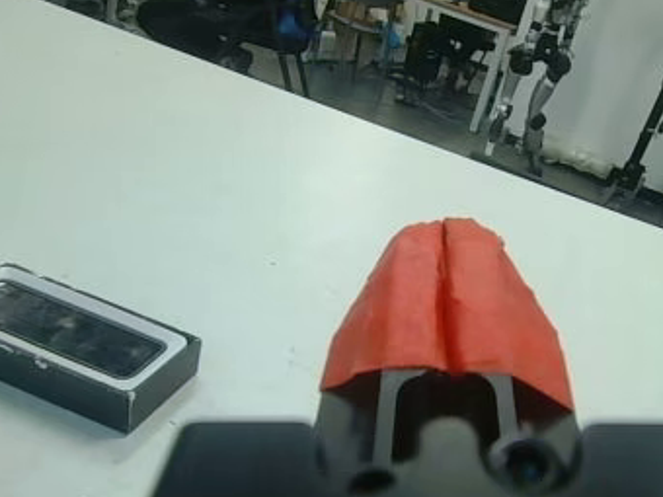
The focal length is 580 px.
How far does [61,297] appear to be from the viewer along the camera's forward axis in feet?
0.98

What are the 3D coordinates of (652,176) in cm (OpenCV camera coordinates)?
(183.0, -42.5, 311.5)

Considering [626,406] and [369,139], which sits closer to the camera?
[626,406]

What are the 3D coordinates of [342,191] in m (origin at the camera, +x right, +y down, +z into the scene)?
(0.011, -0.052, 0.547)

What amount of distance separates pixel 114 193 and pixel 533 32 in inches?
121.98

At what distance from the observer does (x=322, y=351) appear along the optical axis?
33.4cm

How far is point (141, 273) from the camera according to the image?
1.215ft

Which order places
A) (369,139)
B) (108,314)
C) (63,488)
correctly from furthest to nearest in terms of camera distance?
(369,139) > (108,314) > (63,488)

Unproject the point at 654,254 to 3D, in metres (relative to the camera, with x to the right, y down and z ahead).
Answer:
(0.341, 0.005, 0.571)

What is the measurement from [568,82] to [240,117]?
3058 mm

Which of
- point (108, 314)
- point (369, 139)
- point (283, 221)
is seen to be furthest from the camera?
point (369, 139)

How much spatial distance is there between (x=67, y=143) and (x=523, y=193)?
1.473ft

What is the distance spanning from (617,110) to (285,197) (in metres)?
3.16

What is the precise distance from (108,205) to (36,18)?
52.3cm

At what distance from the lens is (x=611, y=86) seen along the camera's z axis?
10.192 feet

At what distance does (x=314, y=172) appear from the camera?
0.57 meters

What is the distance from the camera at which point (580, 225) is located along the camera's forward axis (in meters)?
0.60

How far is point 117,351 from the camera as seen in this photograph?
27.1 cm

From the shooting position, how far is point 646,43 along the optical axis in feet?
9.66

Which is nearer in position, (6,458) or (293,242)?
(6,458)

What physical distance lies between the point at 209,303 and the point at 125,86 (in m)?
0.41

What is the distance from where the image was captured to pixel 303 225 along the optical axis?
47.1cm

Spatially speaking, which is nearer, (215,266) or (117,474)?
(117,474)
